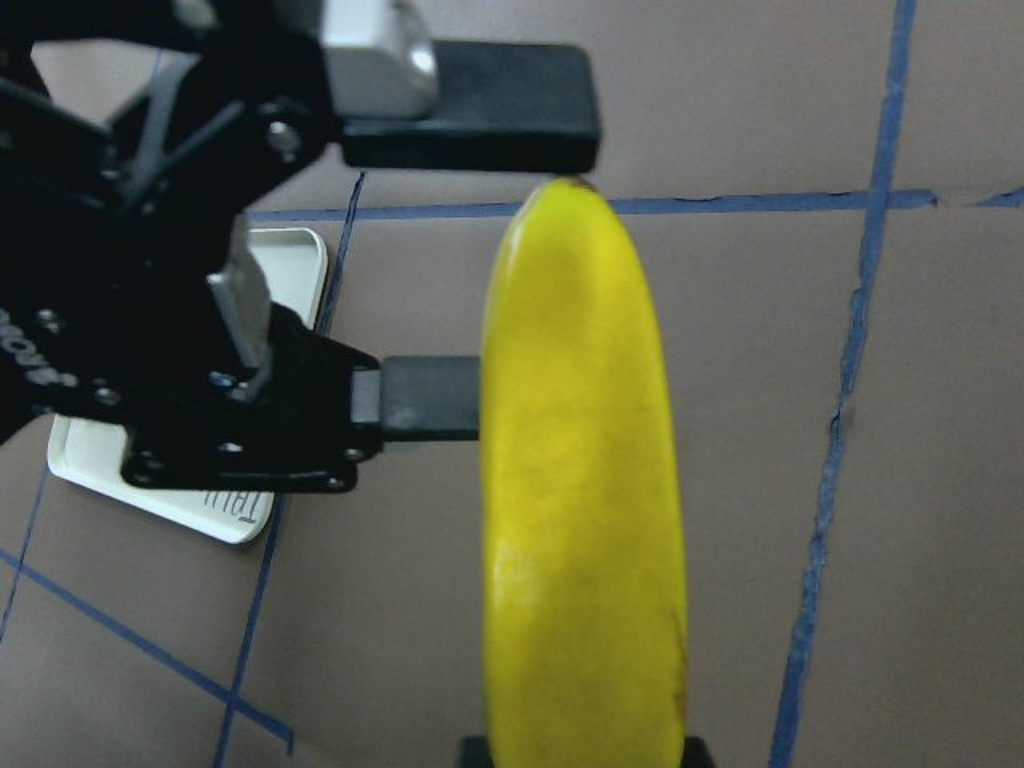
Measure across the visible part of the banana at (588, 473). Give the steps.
True span: about 3.4 cm
Edges: (483, 476), (676, 472)
Span in the image = sqrt((676 - 483)^2 + (476 - 472)^2) = 193 px
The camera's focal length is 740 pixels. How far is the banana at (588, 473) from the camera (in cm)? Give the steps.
Depth = focal length * true span / span in the image = 740 * 3.4 / 193 = 13.0 cm
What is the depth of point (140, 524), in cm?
69.0
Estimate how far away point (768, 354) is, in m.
0.40
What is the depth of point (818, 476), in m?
0.37
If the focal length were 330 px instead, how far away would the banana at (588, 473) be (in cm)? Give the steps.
Depth = focal length * true span / span in the image = 330 * 3.4 / 193 = 5.8 cm
